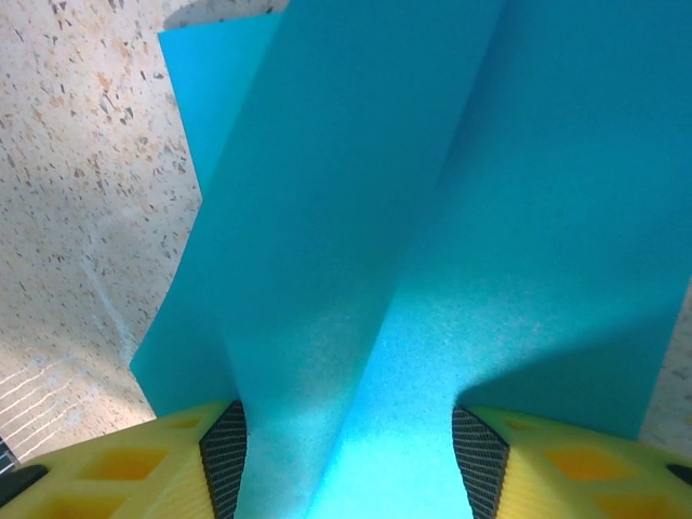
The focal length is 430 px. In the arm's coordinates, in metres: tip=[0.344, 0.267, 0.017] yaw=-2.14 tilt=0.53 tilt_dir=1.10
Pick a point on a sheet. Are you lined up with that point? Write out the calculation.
Sheet: pixel (433, 216)
Where the gripper would land: (368, 400)
Error right in the picture ≈ 0.011 m
Error up in the picture ≈ 0.048 m
Picture right, in the arm's axes = (cos(yaw), sin(yaw)) = (cos(-2.14), sin(-2.14)) = (-0.539, -0.842)
Picture up, in the arm's axes = (-sin(yaw), cos(yaw)) = (0.842, -0.539)
Move = error right × picture right + error up × picture up = 0.011 × (-0.539, -0.842) + 0.048 × (0.842, -0.539) = (0.034, -0.035) m
Target = tip + move = (0.344, 0.267) + (0.034, -0.035) = (0.378, 0.232) m
Length of the move = √(0.034² + (-0.035)²) = 0.049 m
Lined up (within 0.02 m)? 0.049 ≥ 0.02, so no
